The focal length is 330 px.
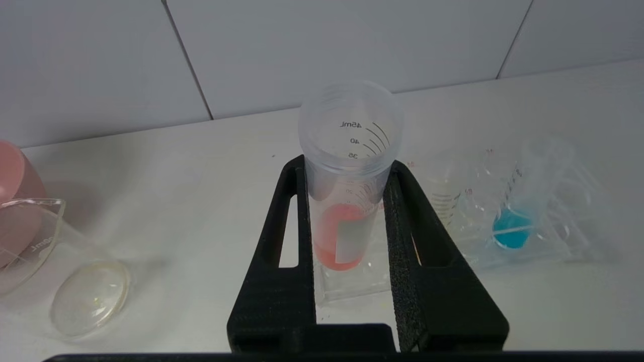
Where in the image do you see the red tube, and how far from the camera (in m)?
(346, 201), 0.114 m

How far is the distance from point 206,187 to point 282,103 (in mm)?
151

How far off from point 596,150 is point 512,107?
0.342 ft

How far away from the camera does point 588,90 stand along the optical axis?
43.9 cm

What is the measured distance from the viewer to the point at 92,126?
0.415 m

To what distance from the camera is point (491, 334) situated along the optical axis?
62 mm

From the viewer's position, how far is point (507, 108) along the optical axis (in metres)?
0.424

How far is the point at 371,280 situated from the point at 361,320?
0.035 metres

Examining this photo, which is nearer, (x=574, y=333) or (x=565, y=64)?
(x=574, y=333)

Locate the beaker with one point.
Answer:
(46, 251)

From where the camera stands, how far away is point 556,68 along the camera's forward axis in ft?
1.511

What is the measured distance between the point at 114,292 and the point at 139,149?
0.183 m

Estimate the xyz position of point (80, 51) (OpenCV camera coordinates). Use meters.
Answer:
(-0.249, -0.133, 0.335)

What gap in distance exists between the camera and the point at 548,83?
0.451 m

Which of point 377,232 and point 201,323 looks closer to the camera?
point 201,323

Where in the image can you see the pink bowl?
(15, 176)

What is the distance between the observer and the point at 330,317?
0.281m

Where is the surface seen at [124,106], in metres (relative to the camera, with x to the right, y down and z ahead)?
(-0.241, -0.089, 0.398)

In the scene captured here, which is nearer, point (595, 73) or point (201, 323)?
point (201, 323)

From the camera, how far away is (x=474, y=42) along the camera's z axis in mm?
407
